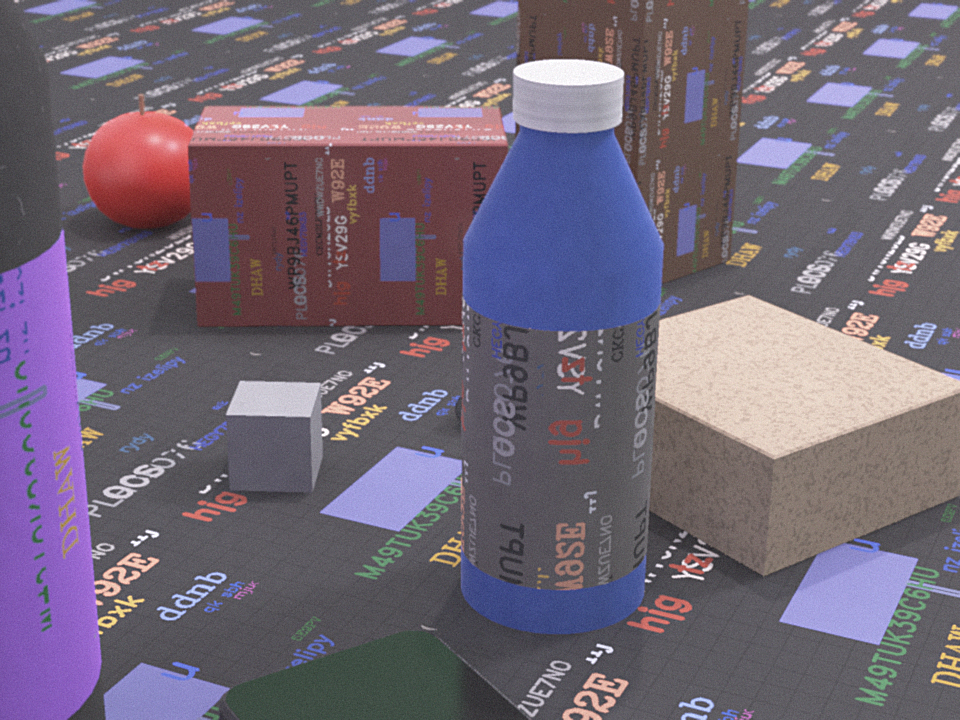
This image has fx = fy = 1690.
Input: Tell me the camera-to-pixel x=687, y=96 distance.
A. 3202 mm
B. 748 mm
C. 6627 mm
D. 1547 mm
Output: B
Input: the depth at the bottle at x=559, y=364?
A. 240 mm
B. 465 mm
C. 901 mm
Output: B
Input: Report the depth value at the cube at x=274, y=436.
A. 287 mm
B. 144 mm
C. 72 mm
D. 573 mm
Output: D
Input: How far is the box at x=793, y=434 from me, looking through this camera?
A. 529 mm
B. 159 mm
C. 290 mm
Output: A
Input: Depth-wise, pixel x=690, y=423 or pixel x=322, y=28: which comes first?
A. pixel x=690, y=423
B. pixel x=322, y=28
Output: A
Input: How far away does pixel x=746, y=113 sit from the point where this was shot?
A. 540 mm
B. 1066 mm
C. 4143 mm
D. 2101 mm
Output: B
